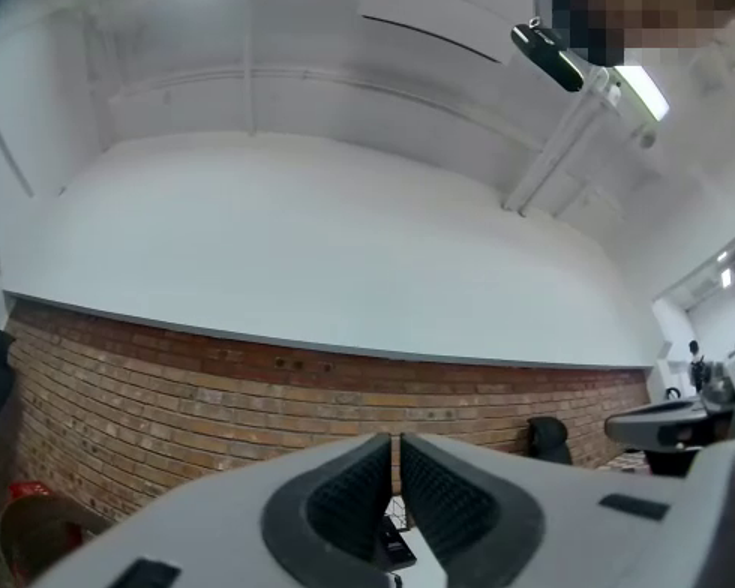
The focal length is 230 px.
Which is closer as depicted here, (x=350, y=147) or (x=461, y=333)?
(x=461, y=333)

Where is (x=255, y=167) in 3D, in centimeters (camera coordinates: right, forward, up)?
(-75.9, 138.3, 86.1)

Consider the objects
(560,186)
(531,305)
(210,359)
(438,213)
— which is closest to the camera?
(210,359)

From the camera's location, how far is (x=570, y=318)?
1.129 meters

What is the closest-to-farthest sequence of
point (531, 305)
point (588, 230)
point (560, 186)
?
point (531, 305) → point (560, 186) → point (588, 230)

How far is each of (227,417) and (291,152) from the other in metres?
1.737

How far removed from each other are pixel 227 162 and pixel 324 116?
0.832 metres

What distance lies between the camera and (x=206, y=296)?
835mm

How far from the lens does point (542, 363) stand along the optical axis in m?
0.923

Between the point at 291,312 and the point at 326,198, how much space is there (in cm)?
76.3

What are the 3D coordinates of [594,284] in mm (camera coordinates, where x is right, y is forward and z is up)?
(2012, 1454, 144)

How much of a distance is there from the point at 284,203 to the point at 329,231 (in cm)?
33.9

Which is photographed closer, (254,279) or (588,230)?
(254,279)

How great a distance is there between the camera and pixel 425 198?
4.878 ft

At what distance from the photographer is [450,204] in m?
1.517

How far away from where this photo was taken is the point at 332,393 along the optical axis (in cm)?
84.2

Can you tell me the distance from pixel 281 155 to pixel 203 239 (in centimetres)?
91.9

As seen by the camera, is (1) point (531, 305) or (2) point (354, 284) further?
(1) point (531, 305)

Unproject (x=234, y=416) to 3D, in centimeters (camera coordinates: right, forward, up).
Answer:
(-51.6, 72.9, -44.9)

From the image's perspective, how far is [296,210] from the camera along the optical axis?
119.2 cm

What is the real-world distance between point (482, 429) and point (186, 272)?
149.3 centimetres

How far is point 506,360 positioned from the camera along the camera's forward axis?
895 millimetres

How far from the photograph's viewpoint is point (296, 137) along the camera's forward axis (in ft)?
5.623
